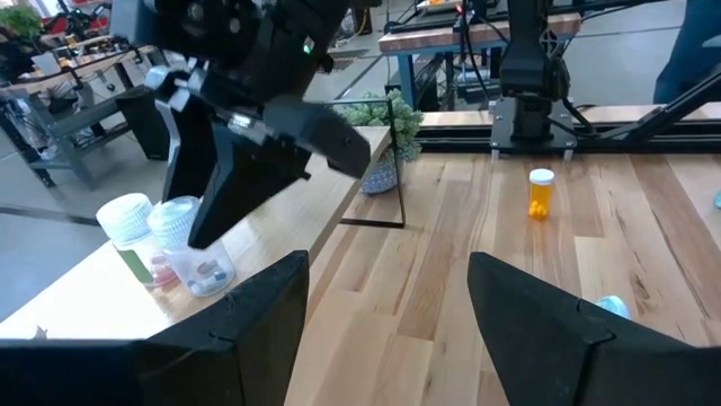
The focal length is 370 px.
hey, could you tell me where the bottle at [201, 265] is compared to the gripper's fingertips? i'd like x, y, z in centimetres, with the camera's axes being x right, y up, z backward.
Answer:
-11.3, -1.9, -12.2
